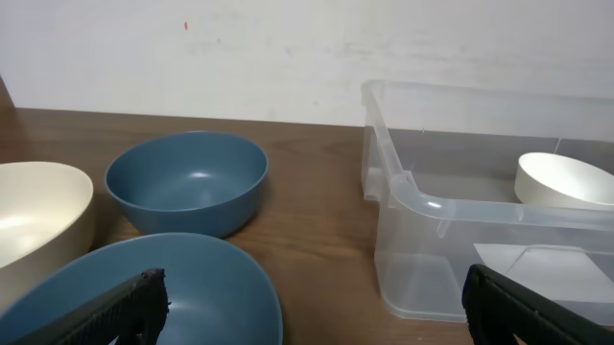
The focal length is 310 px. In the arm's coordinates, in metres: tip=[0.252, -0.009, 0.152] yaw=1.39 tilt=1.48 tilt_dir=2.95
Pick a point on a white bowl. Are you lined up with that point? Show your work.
White bowl: at (45, 188)
Spot straight below the gripper: below the picture
Offset right in the picture ≈ -0.274 m
Offset up in the picture ≈ 0.211 m
Picture right, in the arm's axes = (cos(yaw), sin(yaw)) = (cos(1.39), sin(1.39)) = (0.180, 0.984)
Picture up, in the arm's axes = (-sin(yaw), cos(yaw)) = (-0.984, 0.180)
Move = offset right × picture right + offset up × picture up = -0.274 × (0.180, 0.984) + 0.211 × (-0.984, 0.180) = (-0.257, -0.232) m
Target = tip + move = (0.252, -0.009) + (-0.257, -0.232) = (-0.005, -0.241) m
Distance to move = √((-0.257)² + (-0.232)²) = 0.346 m
Lined up (within 0.02 m)? 0.346 ≥ 0.02, so no
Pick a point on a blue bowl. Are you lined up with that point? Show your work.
Blue bowl: at (184, 180)
Spot straight below the gripper: below the picture
Offset right in the picture ≈ -0.147 m
Offset up in the picture ≈ 0.273 m
Picture right, in the arm's axes = (cos(yaw), sin(yaw)) = (cos(1.39), sin(1.39)) = (0.180, 0.984)
Picture up, in the arm's axes = (-sin(yaw), cos(yaw)) = (-0.984, 0.180)
Move = offset right × picture right + offset up × picture up = -0.147 × (0.180, 0.984) + 0.273 × (-0.984, 0.180) = (-0.295, -0.096) m
Target = tip + move = (0.252, -0.009) + (-0.295, -0.096) = (-0.043, -0.105) m
Distance to move = √((-0.295)² + (-0.096)²) = 0.310 m
Lined up (within 0.02 m)? 0.310 ≥ 0.02, so no
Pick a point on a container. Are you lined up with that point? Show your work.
Container: at (451, 134)
Spot straight below the gripper: below the picture
Offset right in the picture ≈ 0.209 m
Offset up in the picture ≈ 0.341 m
Picture right, in the arm's axes = (cos(yaw), sin(yaw)) = (cos(1.39), sin(1.39)) = (0.180, 0.984)
Picture up, in the arm's axes = (-sin(yaw), cos(yaw)) = (-0.984, 0.180)
Move = offset right × picture right + offset up × picture up = 0.209 × (0.180, 0.984) + 0.341 × (-0.984, 0.180) = (-0.298, 0.267) m
Target = tip + move = (0.252, -0.009) + (-0.298, 0.267) = (-0.046, 0.258) m
Distance to move = √((-0.298)² + 0.267²) = 0.400 m
Lined up (within 0.02 m)? 0.400 ≥ 0.02, so no
